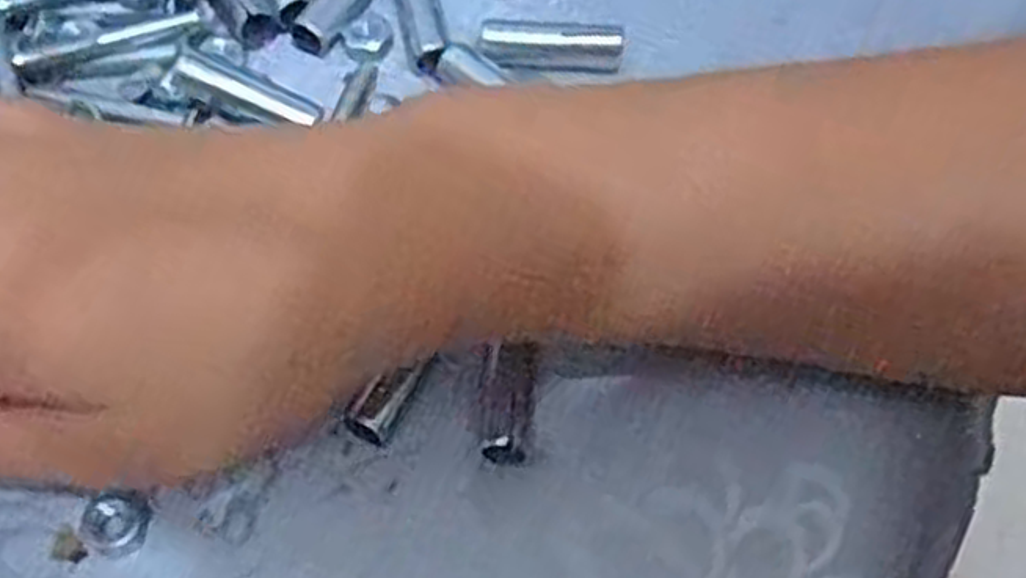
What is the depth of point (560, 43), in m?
0.303
